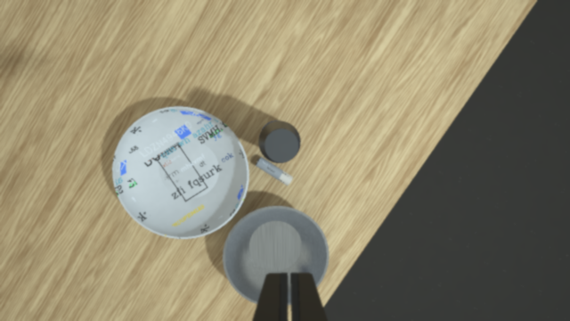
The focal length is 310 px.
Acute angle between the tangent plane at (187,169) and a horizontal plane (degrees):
0
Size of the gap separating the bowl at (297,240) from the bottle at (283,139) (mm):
60
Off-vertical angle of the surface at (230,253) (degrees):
29
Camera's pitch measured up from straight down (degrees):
8
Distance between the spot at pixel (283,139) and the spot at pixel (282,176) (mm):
134
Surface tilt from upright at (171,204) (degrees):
61
